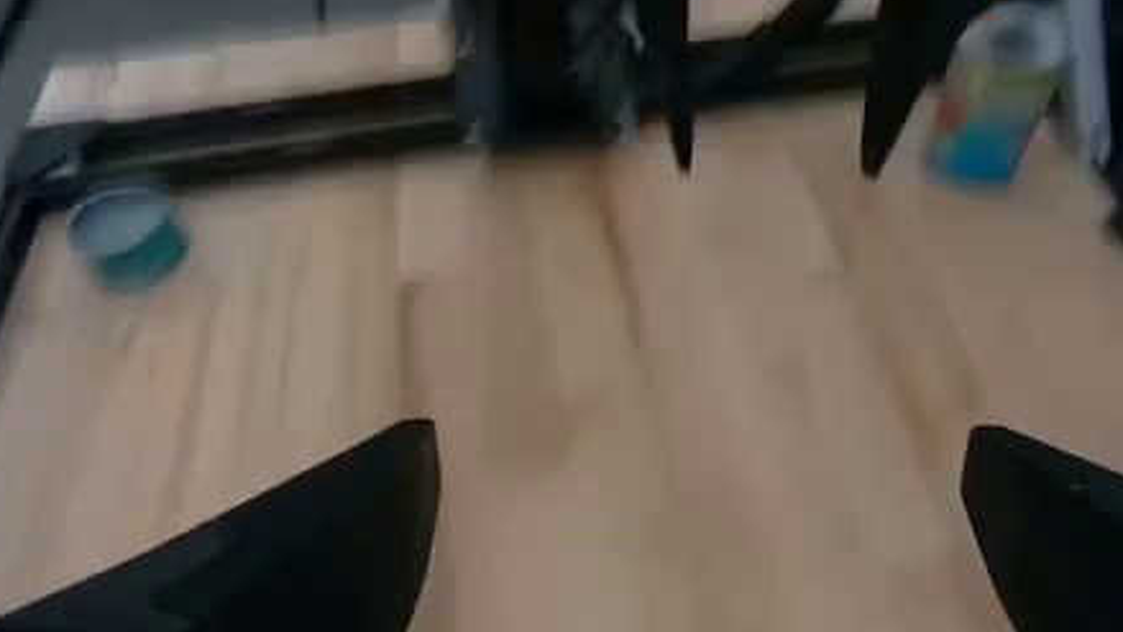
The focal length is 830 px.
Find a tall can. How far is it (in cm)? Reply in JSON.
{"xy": [1006, 65], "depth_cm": 49.1}
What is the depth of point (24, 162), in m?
0.574
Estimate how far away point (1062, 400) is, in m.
0.458
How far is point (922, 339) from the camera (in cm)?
48.5
